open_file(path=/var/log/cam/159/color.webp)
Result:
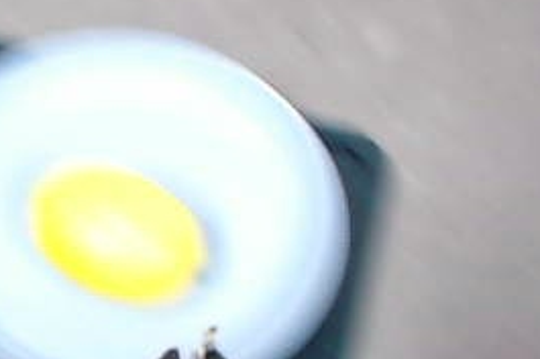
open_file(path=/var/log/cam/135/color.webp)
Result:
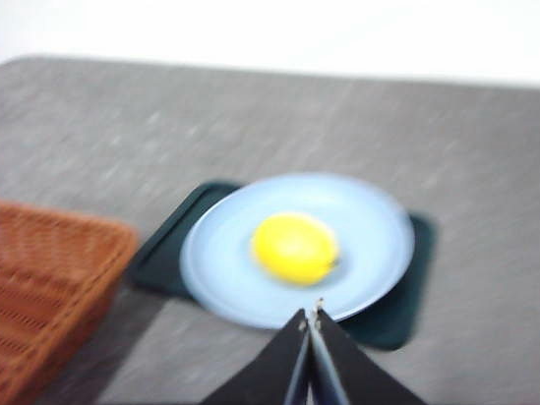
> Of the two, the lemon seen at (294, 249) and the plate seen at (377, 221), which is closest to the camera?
The lemon is the nearer one.
